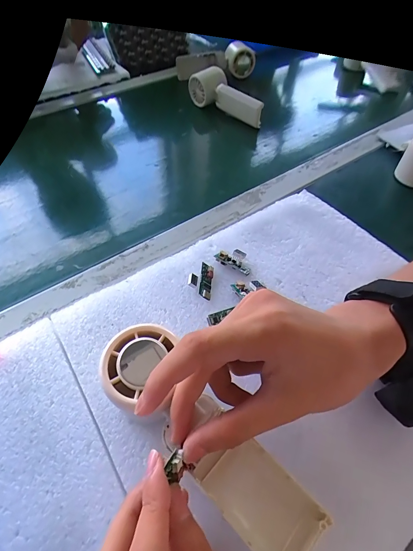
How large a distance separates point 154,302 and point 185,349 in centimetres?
13.2

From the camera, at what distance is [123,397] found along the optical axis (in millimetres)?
177

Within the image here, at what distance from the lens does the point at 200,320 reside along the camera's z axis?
26.6 cm

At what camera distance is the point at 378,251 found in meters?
0.321

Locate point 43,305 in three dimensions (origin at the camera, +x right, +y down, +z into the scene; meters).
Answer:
(-0.171, 0.032, 0.311)

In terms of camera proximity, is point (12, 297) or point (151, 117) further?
point (151, 117)

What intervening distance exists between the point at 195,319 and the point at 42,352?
0.130 meters

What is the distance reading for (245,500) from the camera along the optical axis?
17.2cm

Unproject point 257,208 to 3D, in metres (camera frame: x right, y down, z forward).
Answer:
(0.070, -0.091, 0.402)

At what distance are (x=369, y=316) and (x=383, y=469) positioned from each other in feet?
0.353

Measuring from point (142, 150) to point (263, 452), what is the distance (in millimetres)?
835

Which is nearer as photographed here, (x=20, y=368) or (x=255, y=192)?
(x=20, y=368)

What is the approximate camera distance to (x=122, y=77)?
65.5 centimetres

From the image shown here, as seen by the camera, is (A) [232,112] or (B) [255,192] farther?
(A) [232,112]

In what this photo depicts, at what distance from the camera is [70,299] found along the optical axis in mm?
317

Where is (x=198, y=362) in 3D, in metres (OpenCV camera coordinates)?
(-0.004, 0.044, 0.150)

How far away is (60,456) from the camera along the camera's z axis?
204 mm

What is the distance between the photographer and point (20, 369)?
0.784ft

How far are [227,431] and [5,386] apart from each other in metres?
0.181

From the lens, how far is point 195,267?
0.993ft

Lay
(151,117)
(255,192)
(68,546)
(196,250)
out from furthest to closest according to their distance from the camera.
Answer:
(151,117) > (255,192) > (196,250) > (68,546)

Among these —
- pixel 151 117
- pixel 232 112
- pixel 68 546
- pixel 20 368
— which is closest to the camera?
pixel 68 546

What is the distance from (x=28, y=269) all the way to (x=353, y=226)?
38.1 centimetres
